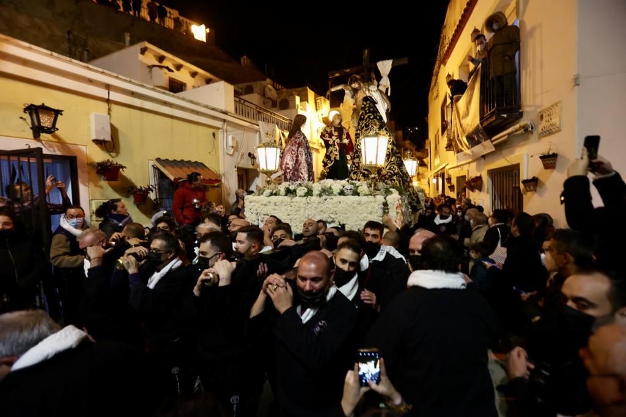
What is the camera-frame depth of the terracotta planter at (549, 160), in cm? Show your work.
Edge pixels: (538, 157), (557, 157)
Actual span across the view ≈ 34.1 cm
Apparent span = 557 - 538 = 19 px
Focal length ≈ 330 px
Distance from the camera = focal length × actual span / apparent span = 330 × 34.1 / 19 = 592.3 cm
